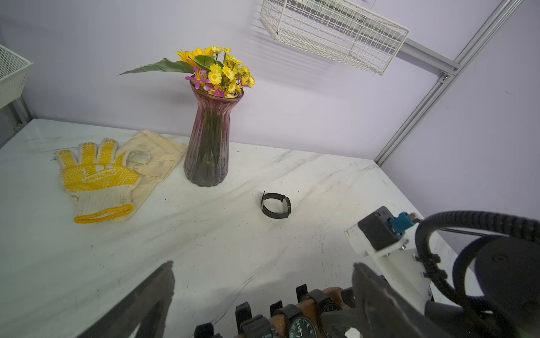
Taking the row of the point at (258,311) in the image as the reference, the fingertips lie above it.
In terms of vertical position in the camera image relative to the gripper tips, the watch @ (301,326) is further down.
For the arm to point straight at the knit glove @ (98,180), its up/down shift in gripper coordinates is 0.09 m down.
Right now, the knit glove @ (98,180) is 0.40 m from the gripper tips.
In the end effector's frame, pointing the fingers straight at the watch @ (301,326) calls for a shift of 0.04 m right and 0.17 m down.
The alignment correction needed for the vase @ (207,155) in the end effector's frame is 0.12 m left and 0.08 m down.
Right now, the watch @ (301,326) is 0.19 m from the gripper tips.
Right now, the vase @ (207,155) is 0.34 m from the gripper tips.
